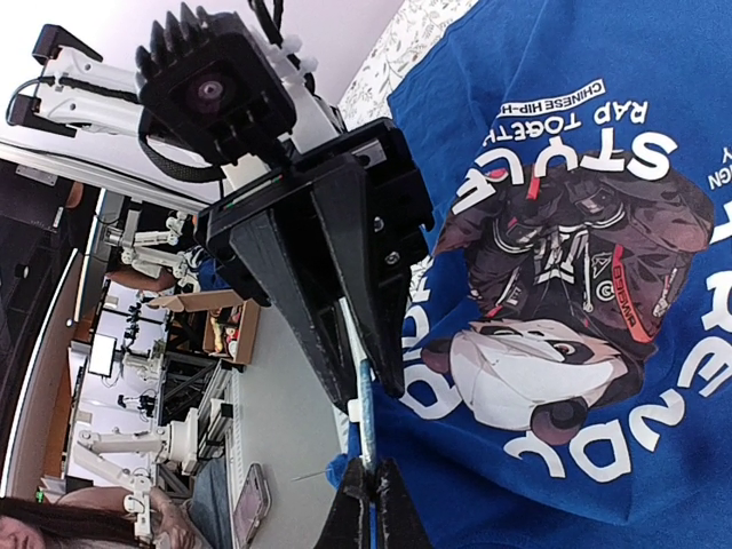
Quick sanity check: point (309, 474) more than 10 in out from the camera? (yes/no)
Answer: yes
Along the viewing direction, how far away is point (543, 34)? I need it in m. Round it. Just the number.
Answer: 0.24
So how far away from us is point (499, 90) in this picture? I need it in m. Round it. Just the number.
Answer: 0.28
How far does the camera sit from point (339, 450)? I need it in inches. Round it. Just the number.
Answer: 14
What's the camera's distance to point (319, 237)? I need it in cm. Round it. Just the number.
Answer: 16
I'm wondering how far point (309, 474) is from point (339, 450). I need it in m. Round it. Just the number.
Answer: 0.08
